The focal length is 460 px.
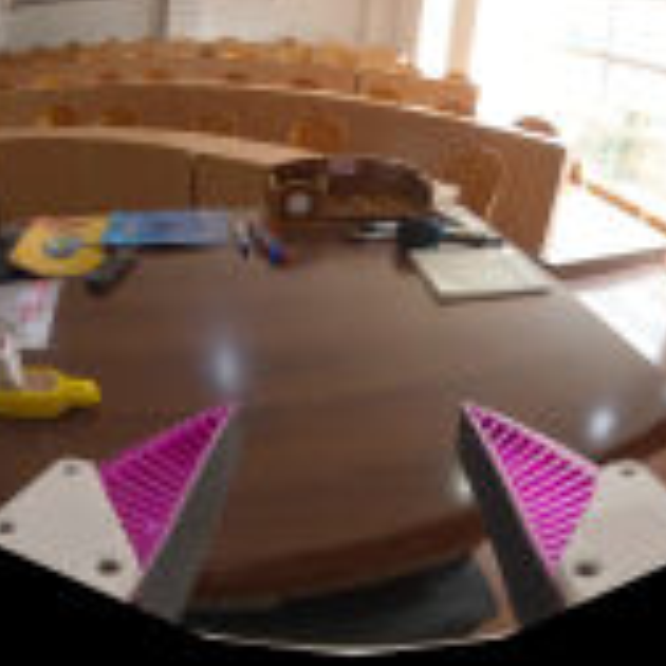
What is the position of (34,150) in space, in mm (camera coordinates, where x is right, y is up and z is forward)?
(-1842, 988, 2211)

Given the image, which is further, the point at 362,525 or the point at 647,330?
the point at 647,330

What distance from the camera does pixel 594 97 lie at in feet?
13.433

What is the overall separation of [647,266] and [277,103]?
3.423 meters

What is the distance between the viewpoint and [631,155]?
12.881ft

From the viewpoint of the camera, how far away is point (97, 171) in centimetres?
226.4

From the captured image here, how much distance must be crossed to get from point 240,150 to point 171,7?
5.455 meters

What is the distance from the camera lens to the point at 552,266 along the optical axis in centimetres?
295.3

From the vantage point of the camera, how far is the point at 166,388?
596 mm

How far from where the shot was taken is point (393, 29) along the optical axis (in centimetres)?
619.3

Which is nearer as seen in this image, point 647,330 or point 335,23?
point 647,330

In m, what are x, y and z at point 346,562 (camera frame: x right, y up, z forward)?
(0.011, -0.255, 0.460)

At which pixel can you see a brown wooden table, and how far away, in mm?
(293, 362), 671 mm

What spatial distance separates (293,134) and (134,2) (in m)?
5.127

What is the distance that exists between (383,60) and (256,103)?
265.6 centimetres

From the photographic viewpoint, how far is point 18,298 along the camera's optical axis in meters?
0.699

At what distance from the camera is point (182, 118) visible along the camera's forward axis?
317.5 centimetres

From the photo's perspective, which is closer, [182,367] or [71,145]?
[182,367]
